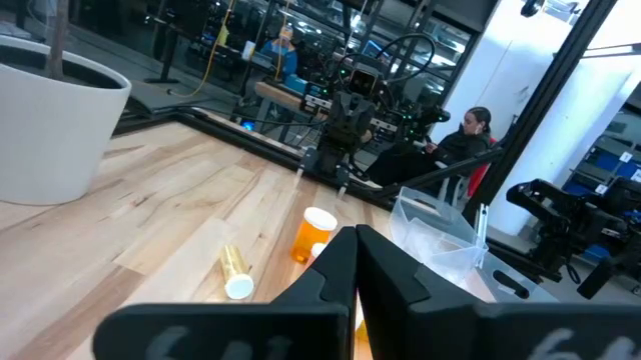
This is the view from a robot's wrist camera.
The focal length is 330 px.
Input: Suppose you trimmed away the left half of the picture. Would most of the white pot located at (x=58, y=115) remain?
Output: no
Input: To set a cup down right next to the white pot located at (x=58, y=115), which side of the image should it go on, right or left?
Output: left
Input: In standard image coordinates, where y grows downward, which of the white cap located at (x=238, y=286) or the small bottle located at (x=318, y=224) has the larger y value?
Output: the white cap
